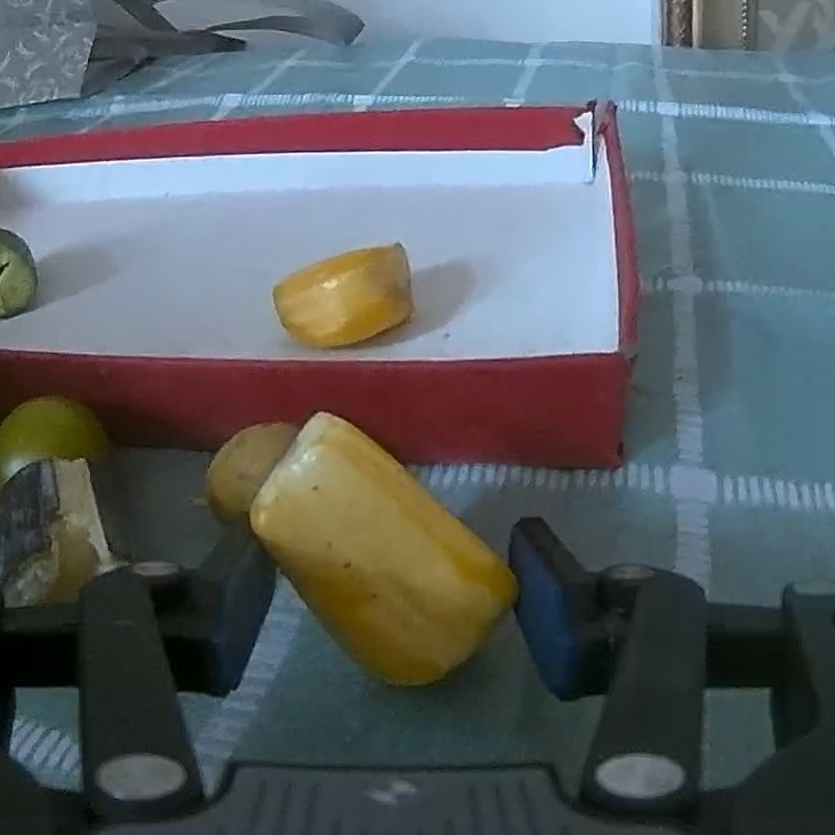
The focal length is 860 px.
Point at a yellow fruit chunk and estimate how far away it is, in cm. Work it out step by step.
Location: (406, 588)
Edges: (277, 467), (473, 652)
Size in pixels = √((473 - 277)² + (652 - 467)²) = 270 px
Real size ≈ 4.3 cm
Depth = focal length × real size / size in pixels = 860 × 4.3 / 270 = 13.7 cm
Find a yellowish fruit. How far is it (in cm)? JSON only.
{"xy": [45, 428], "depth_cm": 19.9}
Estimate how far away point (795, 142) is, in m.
0.410
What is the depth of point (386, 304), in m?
0.263
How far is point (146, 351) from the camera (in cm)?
27.9
